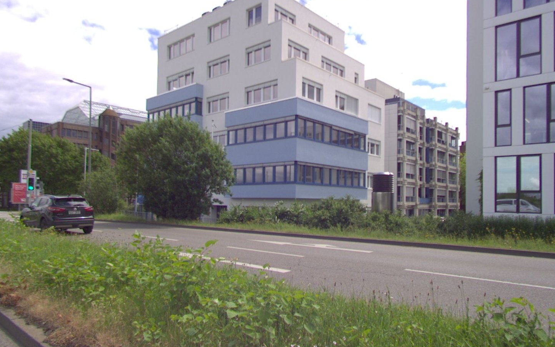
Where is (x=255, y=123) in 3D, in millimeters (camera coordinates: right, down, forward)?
(-1940, -4322, 34295)

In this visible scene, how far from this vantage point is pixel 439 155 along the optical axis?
72829 millimetres

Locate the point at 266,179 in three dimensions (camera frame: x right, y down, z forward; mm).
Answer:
(-902, 496, 33671)

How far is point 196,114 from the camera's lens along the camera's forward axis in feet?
134

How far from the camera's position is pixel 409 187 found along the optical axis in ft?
194

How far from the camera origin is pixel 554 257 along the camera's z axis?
8679 mm

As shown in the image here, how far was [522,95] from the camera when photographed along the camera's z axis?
19.8m

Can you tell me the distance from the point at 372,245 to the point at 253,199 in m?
24.1

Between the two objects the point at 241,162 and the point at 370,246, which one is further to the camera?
the point at 241,162

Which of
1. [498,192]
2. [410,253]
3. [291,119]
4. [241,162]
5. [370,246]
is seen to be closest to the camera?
[410,253]

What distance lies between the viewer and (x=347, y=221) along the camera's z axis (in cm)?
2138

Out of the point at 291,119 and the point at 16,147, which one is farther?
the point at 16,147

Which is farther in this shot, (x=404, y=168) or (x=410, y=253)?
(x=404, y=168)

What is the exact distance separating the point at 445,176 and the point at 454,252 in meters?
67.7

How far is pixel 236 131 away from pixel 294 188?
9.01 m

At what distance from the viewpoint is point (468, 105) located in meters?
27.2

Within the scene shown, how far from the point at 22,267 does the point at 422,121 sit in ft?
224

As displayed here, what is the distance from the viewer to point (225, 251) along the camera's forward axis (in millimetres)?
10558

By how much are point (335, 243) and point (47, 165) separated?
69.0m

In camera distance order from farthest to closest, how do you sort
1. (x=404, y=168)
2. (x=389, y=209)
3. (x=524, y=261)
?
(x=404, y=168) > (x=389, y=209) > (x=524, y=261)

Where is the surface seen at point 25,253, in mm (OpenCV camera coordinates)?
(-4431, 1371, 6880)

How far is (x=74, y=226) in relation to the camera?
46.5ft

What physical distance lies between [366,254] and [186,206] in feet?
45.9
